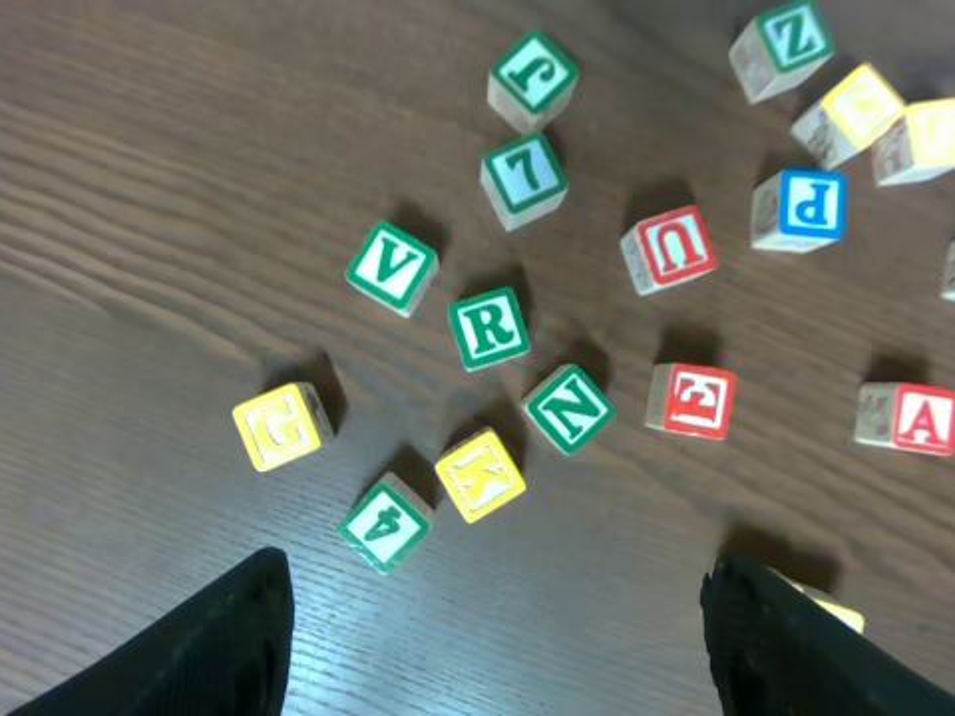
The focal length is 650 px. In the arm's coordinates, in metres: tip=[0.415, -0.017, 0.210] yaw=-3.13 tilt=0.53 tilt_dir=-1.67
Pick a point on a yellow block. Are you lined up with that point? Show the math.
Yellow block: pixel (862, 102)
Spot straight below the gripper: (461, 468)
Offset right in the image ≈ 0.180 m
Offset up in the image ≈ 0.168 m
Image right, in the arm's axes = (cos(yaw), sin(yaw)) = (cos(-3.13), sin(-3.13)) = (-1.000, -0.012)
Image up, in the arm's axes = (-sin(yaw), cos(yaw)) = (0.012, -1.000)
Move = offset right · image right + offset up · image up = 0.180 · (-1.000, -0.012) + 0.168 · (0.012, -1.000) = (-0.178, -0.170) m
New position = tip + move = (0.415, -0.017) + (-0.178, -0.170) = (0.237, -0.187) m
Length of the move = √((-0.178)² + (-0.170)²) = 0.246 m
Lined up (within 0.02 m)? 0.246 ≥ 0.02, so no
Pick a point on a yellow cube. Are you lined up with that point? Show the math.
Yellow cube: pixel (283, 426)
Spot straight below the gripper: (461, 468)
Offset right in the image ≈ -0.076 m
Offset up in the image ≈ 0.017 m
Image right, in the arm's axes = (cos(yaw), sin(yaw)) = (cos(-3.13), sin(-3.13)) = (-1.000, -0.012)
Image up, in the arm's axes = (-sin(yaw), cos(yaw)) = (0.012, -1.000)
Move = offset right · image right + offset up · image up = -0.076 · (-1.000, -0.012) + 0.017 · (0.012, -1.000) = (0.076, -0.016) m
New position = tip + move = (0.415, -0.017) + (0.076, -0.016) = (0.491, -0.033) m
Length of the move = √(0.076² + (-0.016)²) = 0.078 m
Lined up (within 0.02 m)? 0.078 ≥ 0.02, so no
